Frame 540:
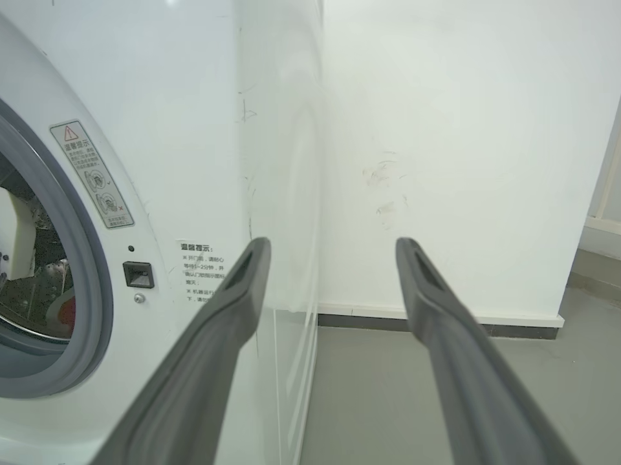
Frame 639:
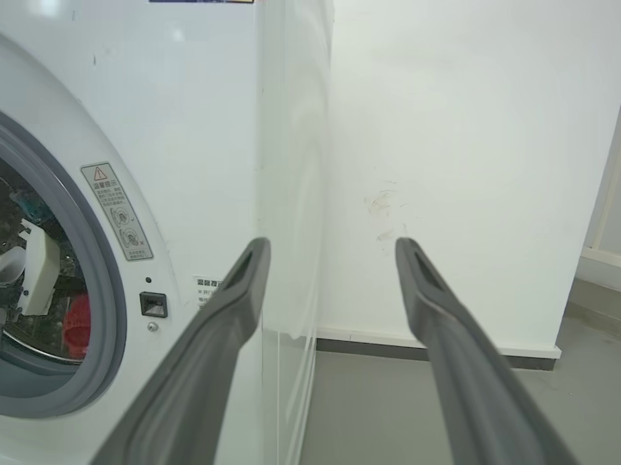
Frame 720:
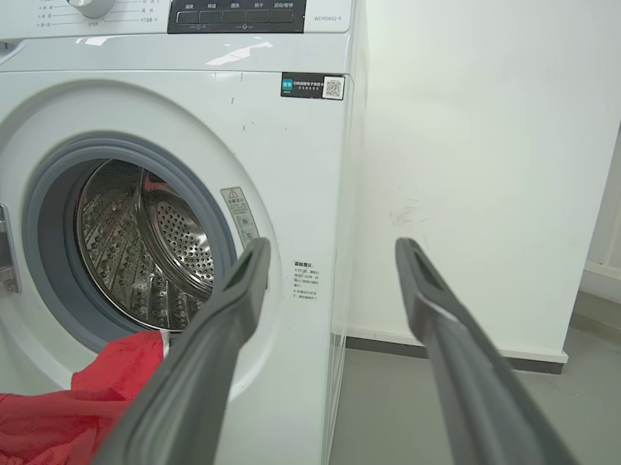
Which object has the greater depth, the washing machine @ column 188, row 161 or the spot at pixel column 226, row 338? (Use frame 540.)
The washing machine @ column 188, row 161.

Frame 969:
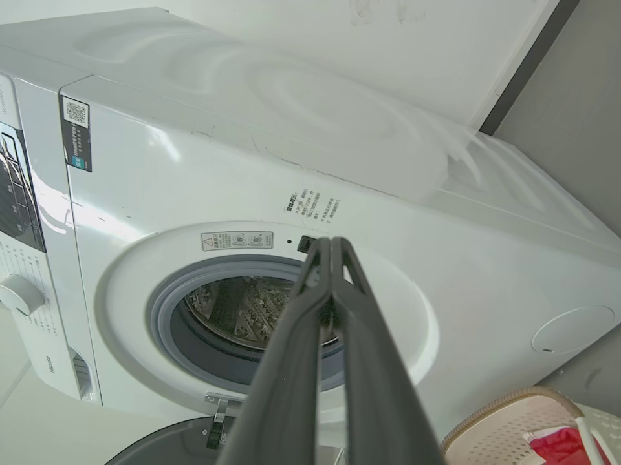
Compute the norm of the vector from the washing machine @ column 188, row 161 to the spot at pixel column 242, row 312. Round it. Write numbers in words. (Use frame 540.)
Fifteen centimetres.

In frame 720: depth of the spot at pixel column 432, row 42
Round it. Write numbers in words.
Eighty-five centimetres.

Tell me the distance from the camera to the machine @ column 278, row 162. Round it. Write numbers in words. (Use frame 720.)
Thirty-six centimetres.

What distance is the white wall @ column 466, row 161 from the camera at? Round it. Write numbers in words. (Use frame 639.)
Seventy-eight centimetres.

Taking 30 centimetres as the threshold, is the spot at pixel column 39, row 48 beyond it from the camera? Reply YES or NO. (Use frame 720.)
YES.

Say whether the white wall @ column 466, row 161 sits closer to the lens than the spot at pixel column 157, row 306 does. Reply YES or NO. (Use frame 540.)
NO.

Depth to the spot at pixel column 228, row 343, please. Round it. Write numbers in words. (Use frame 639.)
Eight centimetres.

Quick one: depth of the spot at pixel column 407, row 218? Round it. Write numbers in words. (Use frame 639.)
Eighty-five centimetres.

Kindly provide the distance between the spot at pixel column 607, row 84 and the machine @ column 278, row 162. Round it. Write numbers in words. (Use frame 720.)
Ninety-six centimetres.

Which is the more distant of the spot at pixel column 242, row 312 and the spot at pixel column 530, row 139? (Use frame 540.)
The spot at pixel column 530, row 139.

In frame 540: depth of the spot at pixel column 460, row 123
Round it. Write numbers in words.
Seventy-five centimetres.

